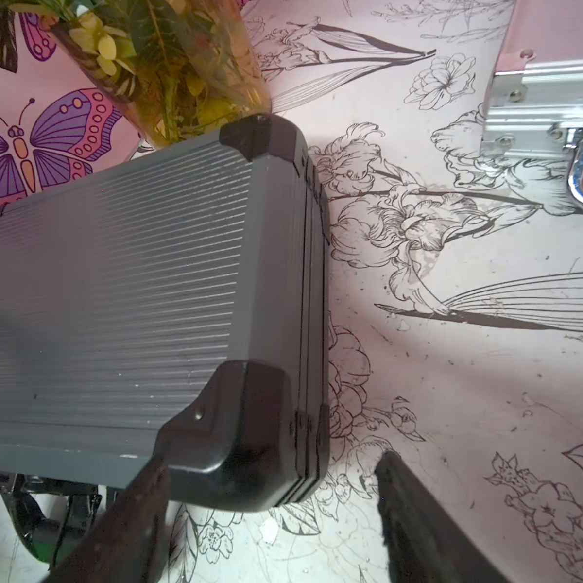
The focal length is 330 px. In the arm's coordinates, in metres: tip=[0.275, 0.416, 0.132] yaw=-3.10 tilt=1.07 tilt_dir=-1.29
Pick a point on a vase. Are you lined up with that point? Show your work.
Vase: pixel (165, 55)
Spot straight below the gripper: (356, 489)
Gap right in the picture ≈ -0.101 m
Gap up in the picture ≈ 0.299 m
Picture right, in the arm's axes = (cos(yaw), sin(yaw)) = (cos(-3.10), sin(-3.10)) = (-0.999, -0.042)
Picture up, in the arm's axes = (-sin(yaw), cos(yaw)) = (0.042, -0.999)
Move = gap right × picture right + gap up × picture up = -0.101 × (-0.999, -0.042) + 0.299 × (0.042, -0.999) = (0.113, -0.294) m
Goal = tip + move = (0.275, 0.416) + (0.113, -0.294) = (0.388, 0.122) m
Distance to move = √(0.113² + (-0.294)²) = 0.315 m
Lined up (within 0.02 m)? 0.315 ≥ 0.02, so no
